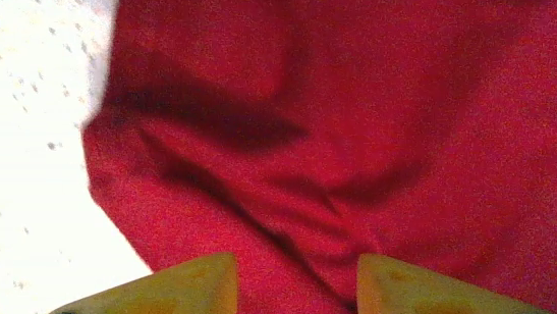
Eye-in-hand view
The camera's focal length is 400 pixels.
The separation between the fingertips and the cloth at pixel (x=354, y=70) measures 9.9 centimetres.
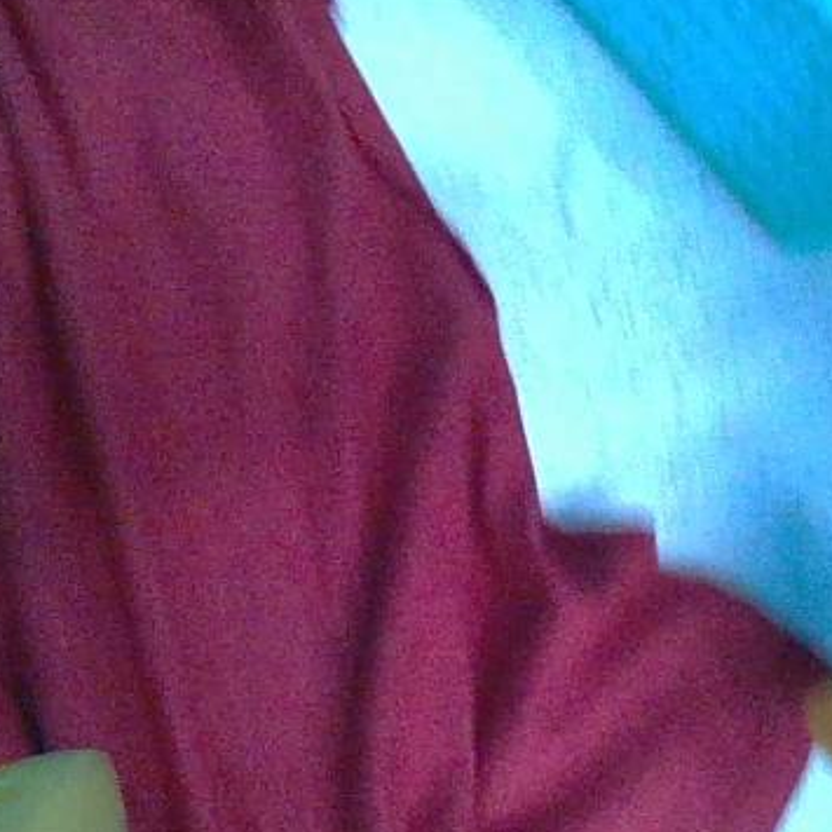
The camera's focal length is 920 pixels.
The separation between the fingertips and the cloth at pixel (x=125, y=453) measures 18.7 centimetres.
